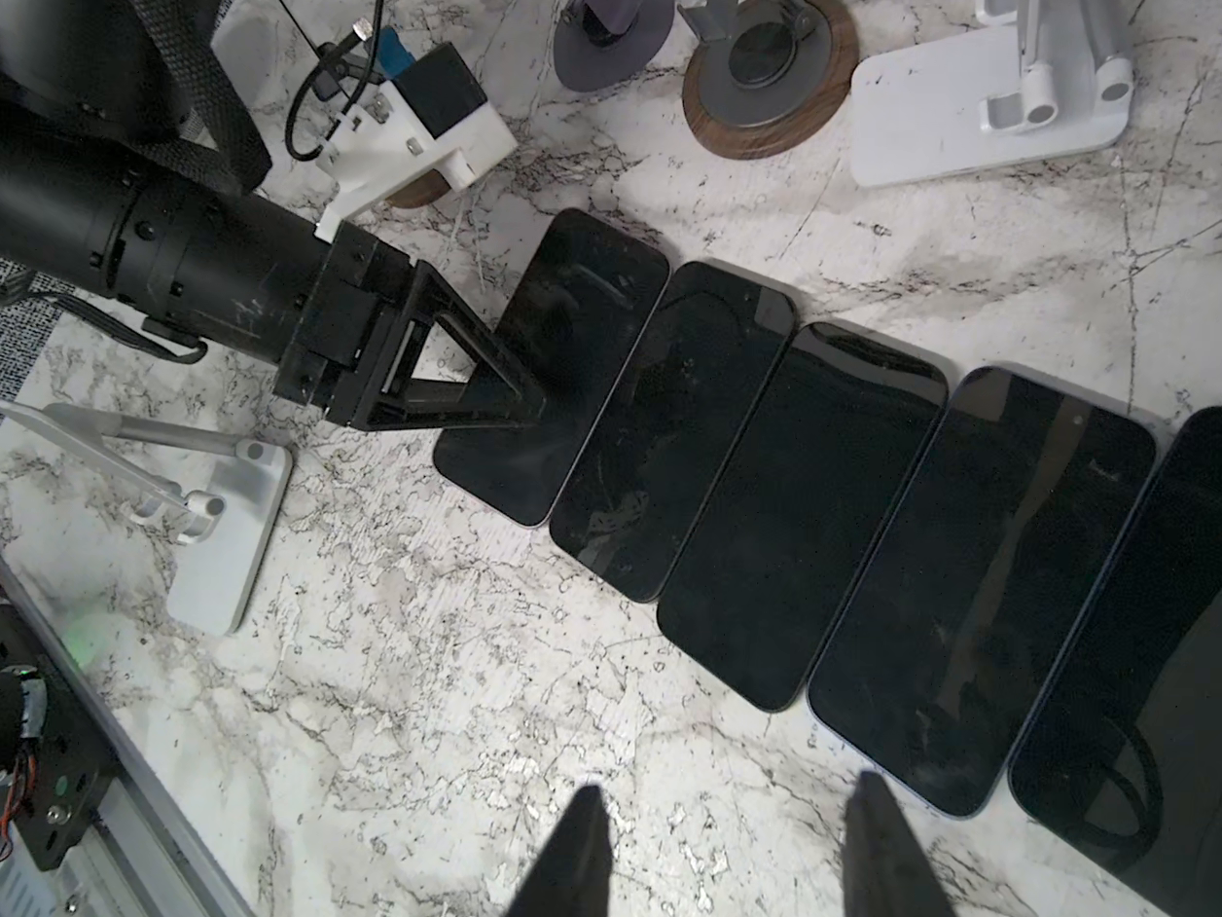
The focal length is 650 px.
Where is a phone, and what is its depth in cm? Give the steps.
Pixel: (1029, 479)
Edges: (883, 769), (1070, 397)
Span in pixels = √((1070 − 883)² + (769 − 397)²) = 416 px
True span ≈ 14.5 cm
Distance = focal length × true span / span in pixels = 650 × 14.5 / 416 = 22.7 cm
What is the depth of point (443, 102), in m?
0.268
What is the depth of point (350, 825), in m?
0.327
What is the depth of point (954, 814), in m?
0.224
